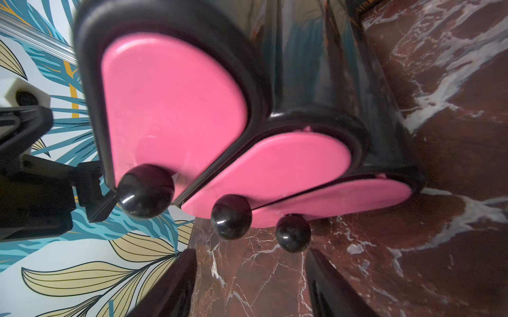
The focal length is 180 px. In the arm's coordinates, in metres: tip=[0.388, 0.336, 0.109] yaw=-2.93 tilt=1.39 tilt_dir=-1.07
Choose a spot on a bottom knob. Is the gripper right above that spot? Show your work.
Bottom knob: pixel (293, 233)
Going straight down, the gripper lands at: (357, 281)
Error right in the picture ≈ -0.018 m
Error up in the picture ≈ 0.030 m
Picture right, in the arm's axes = (cos(yaw), sin(yaw)) = (cos(-2.93), sin(-2.93)) = (-0.978, -0.210)
Picture up, in the arm's axes = (-sin(yaw), cos(yaw)) = (0.210, -0.978)
Move = error right * picture right + error up * picture up = -0.018 * (-0.978, -0.210) + 0.030 * (0.210, -0.978) = (0.024, -0.026) m
Goal = tip + move = (0.388, 0.336) + (0.024, -0.026) = (0.412, 0.310) m
Distance to move = sqrt(0.024^2 + (-0.026)^2) = 0.035 m
Lined up (within 0.02 m)? 0.035 >= 0.02, so no
